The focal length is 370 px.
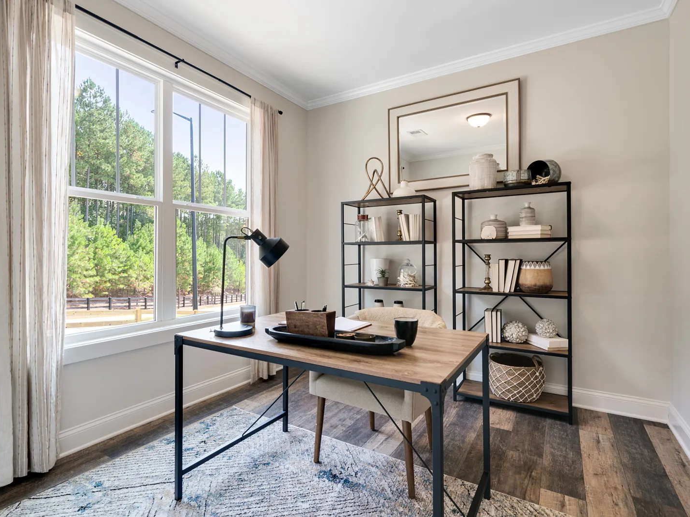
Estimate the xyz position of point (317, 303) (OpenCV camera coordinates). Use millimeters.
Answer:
(-303, 485, 4045)

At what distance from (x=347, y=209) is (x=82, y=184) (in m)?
2.30

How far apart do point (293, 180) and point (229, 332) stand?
251 centimetres

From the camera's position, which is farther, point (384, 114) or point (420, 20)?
point (384, 114)

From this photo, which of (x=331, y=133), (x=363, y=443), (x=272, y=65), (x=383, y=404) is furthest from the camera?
(x=331, y=133)

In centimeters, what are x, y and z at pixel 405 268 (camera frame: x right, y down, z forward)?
(54, 9, 339)

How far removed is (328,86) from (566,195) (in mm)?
2353

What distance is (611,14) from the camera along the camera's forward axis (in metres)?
2.66

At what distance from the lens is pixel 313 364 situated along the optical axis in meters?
1.32

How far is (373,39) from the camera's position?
289 centimetres

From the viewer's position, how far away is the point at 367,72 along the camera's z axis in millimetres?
3421

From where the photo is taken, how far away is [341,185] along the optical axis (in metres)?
3.89

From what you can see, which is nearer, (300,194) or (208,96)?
(208,96)

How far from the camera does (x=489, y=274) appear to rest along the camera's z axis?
10.0 ft

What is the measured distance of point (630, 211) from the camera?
2.70 meters

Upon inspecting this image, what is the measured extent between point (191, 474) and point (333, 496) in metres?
0.76

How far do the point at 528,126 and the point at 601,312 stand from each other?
1517 mm

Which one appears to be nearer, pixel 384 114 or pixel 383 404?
pixel 383 404

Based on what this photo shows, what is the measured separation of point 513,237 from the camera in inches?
111

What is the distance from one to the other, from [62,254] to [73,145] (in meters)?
0.69

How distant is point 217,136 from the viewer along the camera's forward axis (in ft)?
10.4

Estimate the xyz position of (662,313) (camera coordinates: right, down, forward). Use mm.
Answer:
(2142, 371, 2620)

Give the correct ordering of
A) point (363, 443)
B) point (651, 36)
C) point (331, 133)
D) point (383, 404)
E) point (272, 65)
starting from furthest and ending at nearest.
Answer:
point (331, 133) > point (272, 65) > point (651, 36) > point (363, 443) > point (383, 404)
